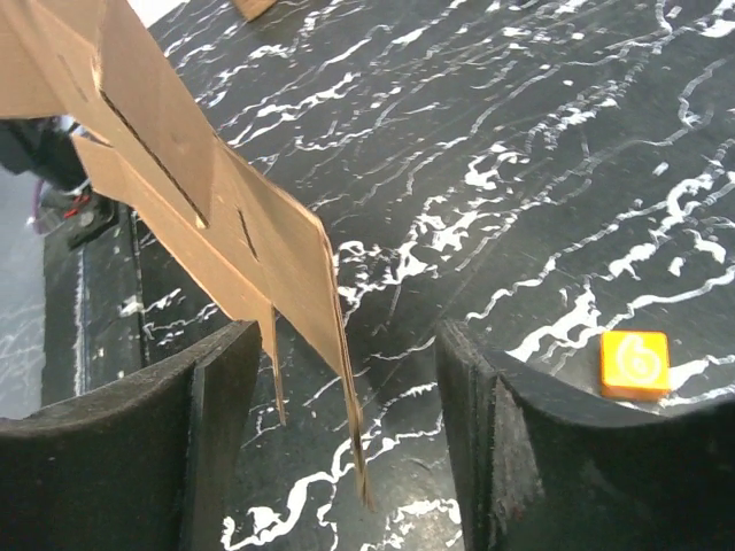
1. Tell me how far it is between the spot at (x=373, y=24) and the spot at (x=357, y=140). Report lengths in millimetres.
Just about 154 millimetres.
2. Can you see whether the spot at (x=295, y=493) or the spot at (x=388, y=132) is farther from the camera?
The spot at (x=388, y=132) is the more distant one.
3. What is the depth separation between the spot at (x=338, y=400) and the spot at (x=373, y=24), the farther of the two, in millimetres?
Around 158 millimetres, I think.
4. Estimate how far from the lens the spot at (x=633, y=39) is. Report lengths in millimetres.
Roughly 334 millimetres.
